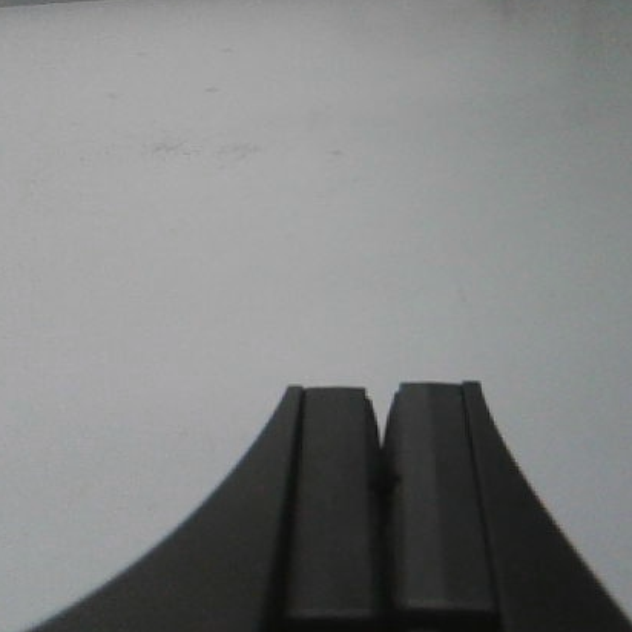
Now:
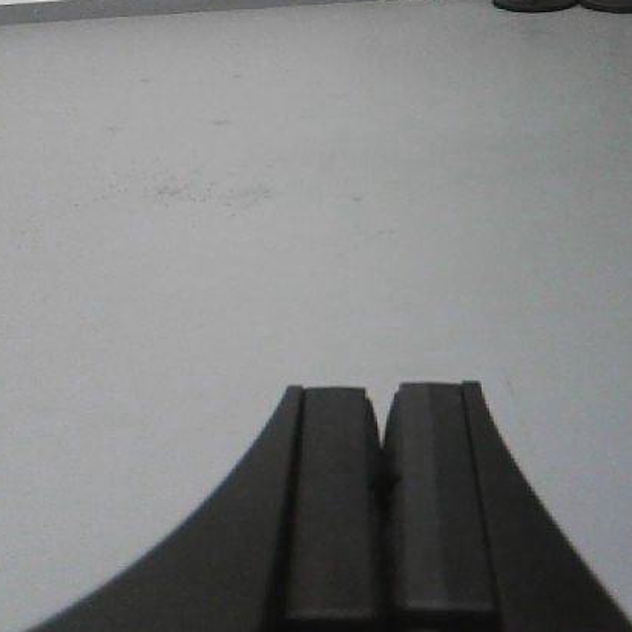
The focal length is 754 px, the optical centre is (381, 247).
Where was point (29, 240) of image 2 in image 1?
[41, 188]
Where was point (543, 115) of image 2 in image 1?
[509, 82]
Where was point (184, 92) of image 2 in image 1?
[178, 65]
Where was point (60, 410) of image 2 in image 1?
[76, 320]
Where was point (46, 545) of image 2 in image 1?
[70, 416]
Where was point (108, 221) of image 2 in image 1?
[111, 173]
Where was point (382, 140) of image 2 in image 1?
[361, 104]
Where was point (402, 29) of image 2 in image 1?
[383, 9]
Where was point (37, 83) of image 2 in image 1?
[40, 57]
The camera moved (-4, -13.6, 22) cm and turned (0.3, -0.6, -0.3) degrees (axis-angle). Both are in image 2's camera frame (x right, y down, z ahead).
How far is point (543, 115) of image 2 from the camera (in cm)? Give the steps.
Match in image 1: (509, 82)
Lens distortion: small
Corrected for the turn = (509, 82) rotated by (-0.3, 0.6, 0.3) degrees = (518, 87)
Shift in y = 87 - 115 = -28 px
Pixels from centre = 87 - 247 = -160 px
Depth = (focal length × move down - pixels from centre × move ahead) / shift = (754 × (-13.6) - (-160) × 22) / (-28) = (-10254.4 - (-3520)) / (-28) = -6734.4 / (-28) = 240.5 cm
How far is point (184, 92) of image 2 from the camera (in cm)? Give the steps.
Match in image 1: (178, 65)
Lens distortion: small
Corrected for the turn = (178, 65) rotated by (-0.3, 0.6, 0.3) degrees = (188, 69)
Shift in y = 69 - 92 = -23 px
Pixels from centre = 69 - 247 = -178 px
Depth = (focal length × move down - pixels from centre × move ahead) / shift = (754 × (-13.6) - (-178) × 22) / (-23) = (-10254.4 - (-3916)) / (-23) = -6338.4 / (-23) = 275.6 cm
